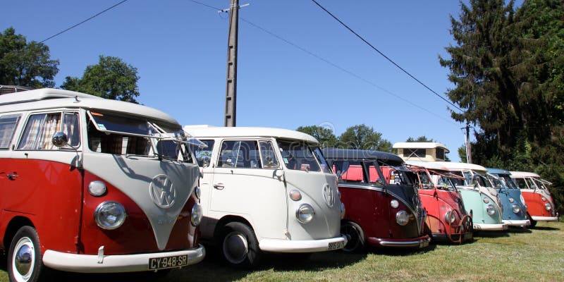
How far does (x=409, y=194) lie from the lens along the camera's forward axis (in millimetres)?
9469

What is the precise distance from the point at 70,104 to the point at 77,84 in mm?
38858

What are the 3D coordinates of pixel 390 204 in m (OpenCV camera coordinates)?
(2.19, 1.28, 9.20)

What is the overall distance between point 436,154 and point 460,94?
159 inches

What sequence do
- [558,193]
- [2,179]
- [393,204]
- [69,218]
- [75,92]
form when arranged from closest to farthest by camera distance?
[69,218] → [2,179] → [75,92] → [393,204] → [558,193]

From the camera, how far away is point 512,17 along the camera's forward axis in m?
27.3

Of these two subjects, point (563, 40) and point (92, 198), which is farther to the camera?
point (563, 40)

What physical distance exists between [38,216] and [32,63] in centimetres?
4117

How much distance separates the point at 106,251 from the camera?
493 centimetres

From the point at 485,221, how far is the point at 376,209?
5.23m

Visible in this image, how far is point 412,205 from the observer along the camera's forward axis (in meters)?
9.40

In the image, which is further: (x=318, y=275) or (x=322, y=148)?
(x=322, y=148)

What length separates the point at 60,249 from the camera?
15.9ft

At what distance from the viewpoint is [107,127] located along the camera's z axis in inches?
216

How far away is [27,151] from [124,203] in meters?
1.50

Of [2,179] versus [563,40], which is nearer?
[2,179]

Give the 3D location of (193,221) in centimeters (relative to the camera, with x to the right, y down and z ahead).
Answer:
(-118, 107, 603)

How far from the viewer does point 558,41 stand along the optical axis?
2781 centimetres

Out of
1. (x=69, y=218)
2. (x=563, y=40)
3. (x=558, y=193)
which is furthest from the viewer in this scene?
(x=563, y=40)

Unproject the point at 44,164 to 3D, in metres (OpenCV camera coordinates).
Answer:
(-2.74, 0.27, 5.23)

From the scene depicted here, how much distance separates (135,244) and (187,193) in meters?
1.06

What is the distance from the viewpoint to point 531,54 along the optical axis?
2645cm

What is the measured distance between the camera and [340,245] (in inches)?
298
